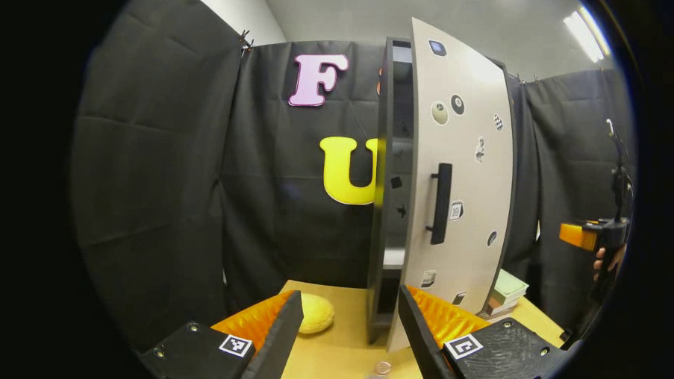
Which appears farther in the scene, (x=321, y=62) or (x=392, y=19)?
(x=392, y=19)

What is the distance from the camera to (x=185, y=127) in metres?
0.805

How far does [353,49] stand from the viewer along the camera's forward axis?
3.212ft

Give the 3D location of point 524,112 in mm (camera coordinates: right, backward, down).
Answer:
(1017, -929, -465)

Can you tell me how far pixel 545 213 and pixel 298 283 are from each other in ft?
4.255

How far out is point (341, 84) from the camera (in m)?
0.981

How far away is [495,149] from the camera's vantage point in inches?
18.78

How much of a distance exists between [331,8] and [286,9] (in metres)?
0.387

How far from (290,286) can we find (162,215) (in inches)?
24.85

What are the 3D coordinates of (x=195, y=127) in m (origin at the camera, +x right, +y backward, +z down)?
(-0.614, -0.863, -0.292)

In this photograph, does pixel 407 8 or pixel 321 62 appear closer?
pixel 321 62

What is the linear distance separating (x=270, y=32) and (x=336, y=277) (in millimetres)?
2048

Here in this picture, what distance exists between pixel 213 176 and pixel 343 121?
674mm

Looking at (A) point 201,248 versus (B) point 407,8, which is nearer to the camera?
(A) point 201,248

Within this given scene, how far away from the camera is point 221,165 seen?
3.444 ft

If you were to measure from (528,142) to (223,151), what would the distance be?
1561 mm

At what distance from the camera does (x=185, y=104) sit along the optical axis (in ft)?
2.536

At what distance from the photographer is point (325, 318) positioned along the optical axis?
1.994 ft

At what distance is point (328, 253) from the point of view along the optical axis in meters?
0.981

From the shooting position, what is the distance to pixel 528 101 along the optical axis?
0.933 m

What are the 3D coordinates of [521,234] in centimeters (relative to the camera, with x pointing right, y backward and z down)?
(91.9, -91.3, 27.8)

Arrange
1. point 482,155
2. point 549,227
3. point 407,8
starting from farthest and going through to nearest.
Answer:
point 407,8 → point 549,227 → point 482,155

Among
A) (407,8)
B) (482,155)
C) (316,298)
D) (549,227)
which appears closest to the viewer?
(482,155)
